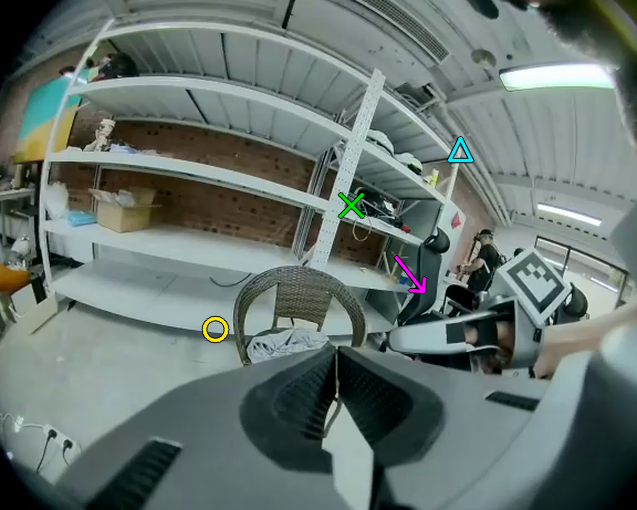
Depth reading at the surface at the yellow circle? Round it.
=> About 87 cm.
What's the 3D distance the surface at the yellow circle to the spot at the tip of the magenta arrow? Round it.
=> About 138 cm.
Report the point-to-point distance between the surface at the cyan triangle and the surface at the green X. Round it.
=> About 121 cm.
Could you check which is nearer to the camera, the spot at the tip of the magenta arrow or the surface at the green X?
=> The spot at the tip of the magenta arrow.
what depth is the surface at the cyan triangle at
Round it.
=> About 110 cm.
